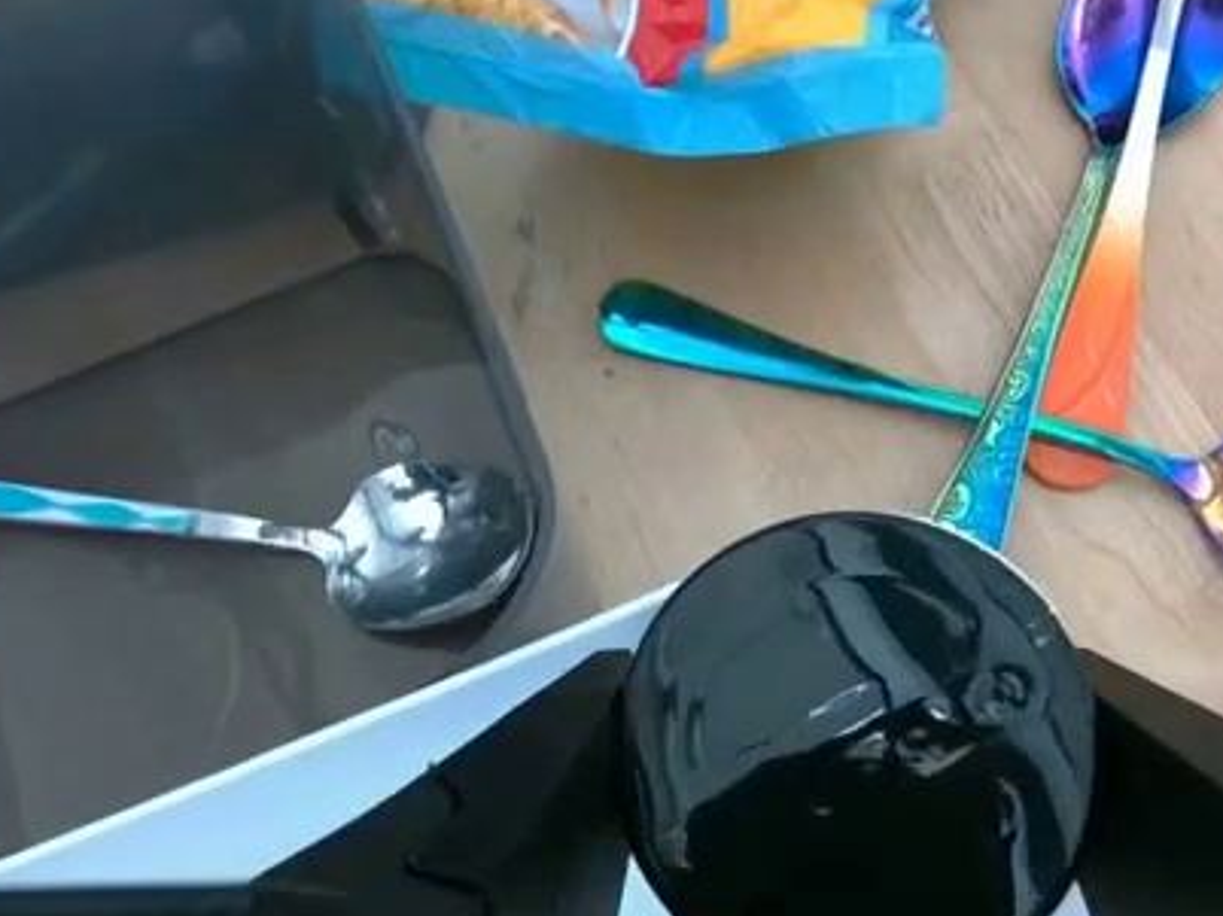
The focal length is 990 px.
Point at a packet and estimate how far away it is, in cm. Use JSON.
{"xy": [658, 59], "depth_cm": 19.1}
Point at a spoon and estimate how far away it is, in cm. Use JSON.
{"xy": [427, 540], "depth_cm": 19.8}
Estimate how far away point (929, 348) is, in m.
0.229
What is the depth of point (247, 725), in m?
0.208
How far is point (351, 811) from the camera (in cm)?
13.2
